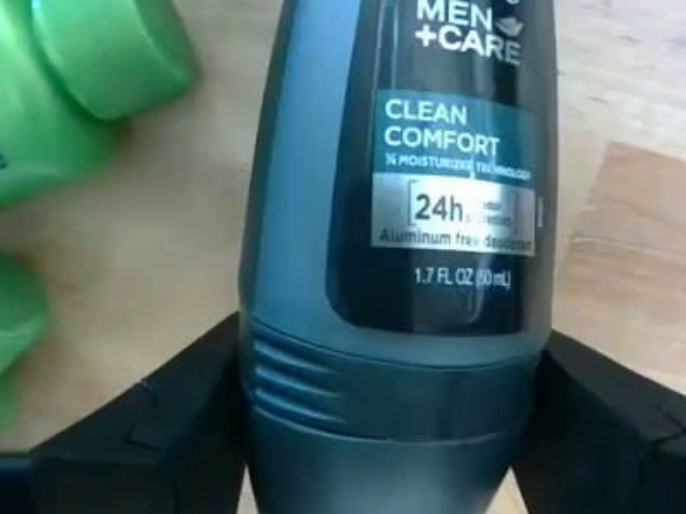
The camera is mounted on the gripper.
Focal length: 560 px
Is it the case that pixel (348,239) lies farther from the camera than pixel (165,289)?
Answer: no
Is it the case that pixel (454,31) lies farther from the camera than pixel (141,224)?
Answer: no
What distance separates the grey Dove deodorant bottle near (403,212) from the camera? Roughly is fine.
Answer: around 7 cm
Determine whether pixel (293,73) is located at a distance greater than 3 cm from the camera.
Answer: yes
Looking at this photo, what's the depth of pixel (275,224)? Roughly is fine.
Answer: around 7 cm
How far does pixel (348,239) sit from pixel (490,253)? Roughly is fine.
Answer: around 2 cm
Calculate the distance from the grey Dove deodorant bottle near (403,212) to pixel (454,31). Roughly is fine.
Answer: around 2 cm
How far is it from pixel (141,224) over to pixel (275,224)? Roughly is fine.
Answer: around 5 cm
